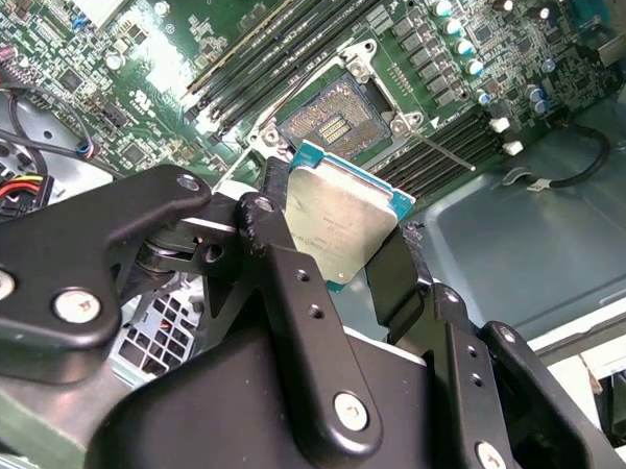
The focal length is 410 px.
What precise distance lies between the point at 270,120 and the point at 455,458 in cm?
23.9

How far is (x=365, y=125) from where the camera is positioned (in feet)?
0.897

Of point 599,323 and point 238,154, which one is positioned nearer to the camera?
point 599,323

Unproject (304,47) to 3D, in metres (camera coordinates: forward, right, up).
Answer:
(0.248, -0.005, 0.113)

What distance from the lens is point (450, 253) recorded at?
0.264 metres

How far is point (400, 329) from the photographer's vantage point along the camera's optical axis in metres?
0.116

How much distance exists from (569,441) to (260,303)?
0.068 metres

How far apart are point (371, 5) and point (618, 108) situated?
14.8 cm

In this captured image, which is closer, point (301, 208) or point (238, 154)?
point (301, 208)

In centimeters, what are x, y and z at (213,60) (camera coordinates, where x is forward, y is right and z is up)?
(25.4, -6.2, 10.8)

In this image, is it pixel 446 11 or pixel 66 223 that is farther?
pixel 446 11

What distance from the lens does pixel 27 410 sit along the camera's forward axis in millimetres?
56

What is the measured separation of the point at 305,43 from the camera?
24.7cm

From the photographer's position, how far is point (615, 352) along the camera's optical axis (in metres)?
0.396

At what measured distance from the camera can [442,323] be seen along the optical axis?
0.100 m

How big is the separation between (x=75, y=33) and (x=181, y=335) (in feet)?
0.773

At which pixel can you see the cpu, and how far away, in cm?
[342, 221], 14.6 cm

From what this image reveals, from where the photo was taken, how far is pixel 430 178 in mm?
295
